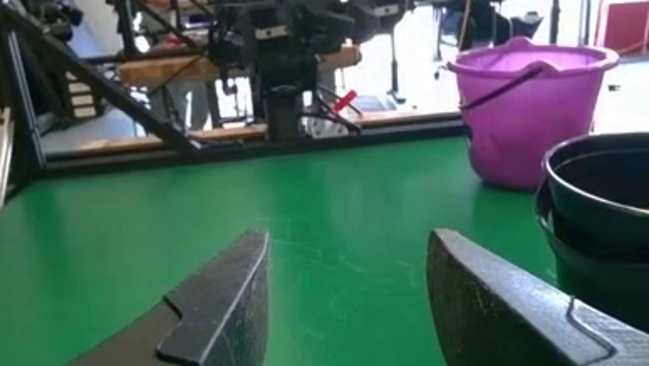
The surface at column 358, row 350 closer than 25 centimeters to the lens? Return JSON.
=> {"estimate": false}
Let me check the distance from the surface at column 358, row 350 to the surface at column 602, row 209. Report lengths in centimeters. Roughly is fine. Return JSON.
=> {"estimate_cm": 17}
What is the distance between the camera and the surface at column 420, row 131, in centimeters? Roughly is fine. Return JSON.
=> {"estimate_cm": 78}
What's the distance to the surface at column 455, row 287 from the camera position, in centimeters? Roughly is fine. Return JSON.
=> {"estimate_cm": 9}
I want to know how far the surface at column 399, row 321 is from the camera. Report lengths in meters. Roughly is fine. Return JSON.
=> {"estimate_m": 0.38}
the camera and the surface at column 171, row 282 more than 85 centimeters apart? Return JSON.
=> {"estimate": false}
